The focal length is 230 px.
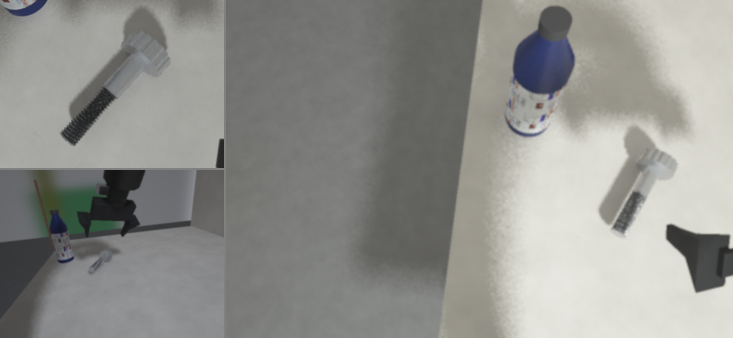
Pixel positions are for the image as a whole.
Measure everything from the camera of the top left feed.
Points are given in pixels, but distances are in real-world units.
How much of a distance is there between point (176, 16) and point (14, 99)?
204 millimetres

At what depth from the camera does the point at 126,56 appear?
0.819 ft

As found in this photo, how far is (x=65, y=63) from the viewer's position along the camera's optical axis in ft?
0.849

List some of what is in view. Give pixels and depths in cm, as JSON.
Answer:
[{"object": "bolt", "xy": [119, 81], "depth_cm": 20.8}]

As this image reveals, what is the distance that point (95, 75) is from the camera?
24.9 centimetres

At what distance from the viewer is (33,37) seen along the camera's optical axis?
0.275 meters

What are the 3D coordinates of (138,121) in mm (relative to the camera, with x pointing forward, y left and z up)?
(229, -26, -38)

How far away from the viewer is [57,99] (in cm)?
24.8

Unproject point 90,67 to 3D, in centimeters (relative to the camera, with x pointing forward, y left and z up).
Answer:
(25.3, 2.4, 1.8)

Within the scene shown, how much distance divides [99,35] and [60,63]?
0.056 meters

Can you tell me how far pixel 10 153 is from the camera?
239 millimetres

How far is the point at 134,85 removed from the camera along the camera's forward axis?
9.43 inches

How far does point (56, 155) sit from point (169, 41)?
0.169 meters

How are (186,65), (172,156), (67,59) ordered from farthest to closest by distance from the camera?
(67,59), (186,65), (172,156)

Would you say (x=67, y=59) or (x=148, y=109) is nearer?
(x=148, y=109)

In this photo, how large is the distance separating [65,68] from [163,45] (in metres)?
0.110

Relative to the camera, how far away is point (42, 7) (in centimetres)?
28.5
